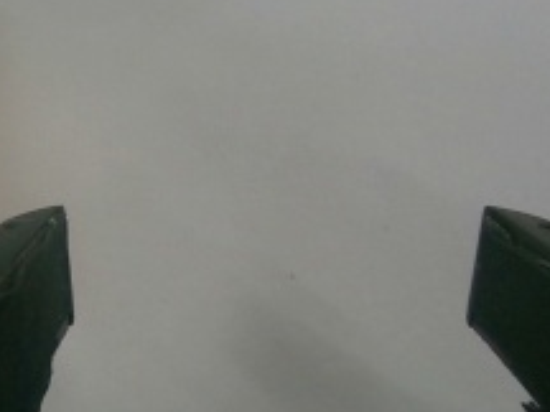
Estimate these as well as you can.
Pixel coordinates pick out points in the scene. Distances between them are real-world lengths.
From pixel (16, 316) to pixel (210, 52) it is 14.0 centimetres.
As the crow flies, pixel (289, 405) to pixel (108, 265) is 6.3 centimetres.
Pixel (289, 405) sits 14.3 centimetres from the camera.
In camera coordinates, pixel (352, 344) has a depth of 15.2 centimetres.
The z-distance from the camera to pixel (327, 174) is 17.5 centimetres.
